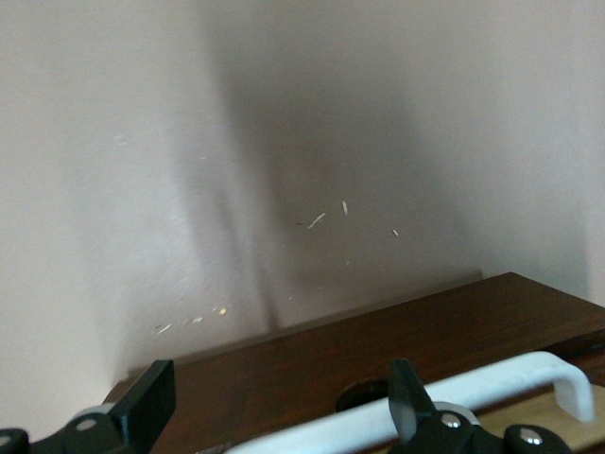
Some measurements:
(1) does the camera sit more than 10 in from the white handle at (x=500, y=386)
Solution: no
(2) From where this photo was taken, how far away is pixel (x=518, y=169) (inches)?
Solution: Along the camera's viewing axis, pixel (x=518, y=169) is 12.2 in out.
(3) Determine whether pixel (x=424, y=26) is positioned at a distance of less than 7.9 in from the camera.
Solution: no
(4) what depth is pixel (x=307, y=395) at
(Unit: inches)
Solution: In camera coordinates, pixel (x=307, y=395) has a depth of 8.1 in.
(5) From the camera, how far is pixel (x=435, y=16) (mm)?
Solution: The distance between the lens and pixel (x=435, y=16) is 278 mm.
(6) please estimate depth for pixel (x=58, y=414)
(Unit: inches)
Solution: Looking through the camera, pixel (x=58, y=414) is about 10.7 in away.
